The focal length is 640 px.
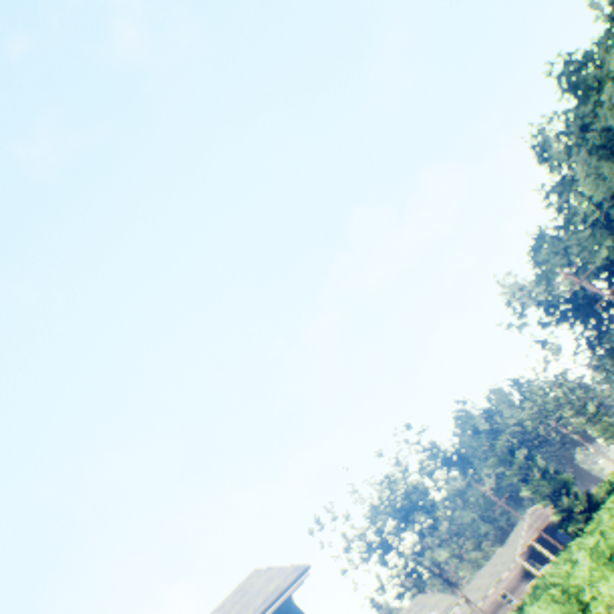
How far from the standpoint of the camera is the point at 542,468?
202ft

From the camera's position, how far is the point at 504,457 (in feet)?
205

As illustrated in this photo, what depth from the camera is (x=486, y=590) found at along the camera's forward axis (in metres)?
71.5

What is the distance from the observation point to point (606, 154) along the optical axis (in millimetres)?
87994

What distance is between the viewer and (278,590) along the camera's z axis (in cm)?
1163

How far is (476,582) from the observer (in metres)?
75.9

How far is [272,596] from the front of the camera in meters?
11.6

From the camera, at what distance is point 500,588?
7228cm

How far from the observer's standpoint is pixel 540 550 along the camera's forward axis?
75.0 metres

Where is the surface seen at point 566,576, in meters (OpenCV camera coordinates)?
(9.42, 10.28, 24.86)
